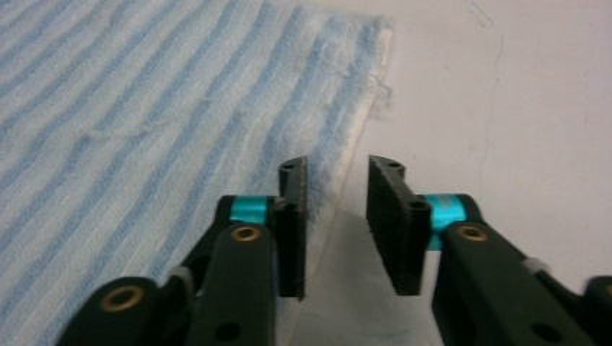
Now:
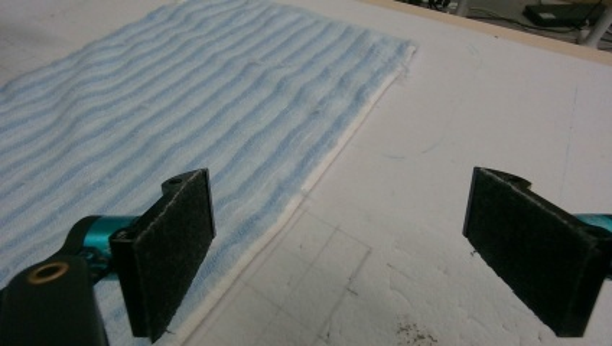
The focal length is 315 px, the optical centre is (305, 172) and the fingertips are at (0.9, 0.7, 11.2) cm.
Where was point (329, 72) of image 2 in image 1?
[243, 121]
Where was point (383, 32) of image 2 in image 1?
[327, 5]
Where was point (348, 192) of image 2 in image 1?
out of view
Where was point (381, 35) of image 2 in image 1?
[327, 12]
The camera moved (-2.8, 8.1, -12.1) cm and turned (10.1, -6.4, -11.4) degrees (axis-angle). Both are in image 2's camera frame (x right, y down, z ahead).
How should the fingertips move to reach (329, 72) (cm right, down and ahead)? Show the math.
In image 1: (243, 121)
Lens distortion: small
With the camera's turn undone = (243, 121) rotated by (-10.1, 6.4, 11.4) degrees = (285, 170)
Disparity in y = 170 - 72 = 98 px
Pixels from centre = 170 - 172 = -2 px
Depth = (focal length * move down - pixels from centre * move ahead) / disparity = (315 * 8.1 - (-2) * (-12.1)) / 98 = (2551.5 - 24.2) / 98 = 2527.3 / 98 = 25.8 cm
Right of the camera = (x - centre x) * depth / focal length = (329 - 305) * 25.8 / 315 = 2.0 cm
Down from the camera = (y - centre y) * depth / focal length = (72 - 172) * 25.8 / 315 = -8.2 cm
From the fingertips = (right, down, depth) - fingertips = (2.0, -8.2, 25.8) - (0.9, 0.7, 11.2) = (1.1, -8.9, 14.6) cm
Would closing now pinch that exact spot? no
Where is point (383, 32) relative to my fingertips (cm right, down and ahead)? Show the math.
In image 1: (327, 5)
Lens distortion: small
With the camera's turn undone = (327, 5) rotated by (-10.1, 6.4, 11.4) degrees = (386, 78)
Disparity in y = 78 - 32 = 46 px
Pixels from centre = 78 - 172 = -94 px
Depth = (focal length * move down - pixels from centre * move ahead) / disparity = (315 * 8.1 - (-94) * (-12.1)) / 46 = (2551.5 - 1137.4) / 46 = 1414.1 / 46 = 30.7 cm
Right of the camera ~ 7.6 cm
Down from the camera ~ -13.8 cm
From the fingertips = (right, down, depth) - fingertips = (7.6, -13.8, 30.7) - (0.9, 0.7, 11.2) = (6.7, -14.5, 19.5) cm
Would closing now pinch that exact spot? no
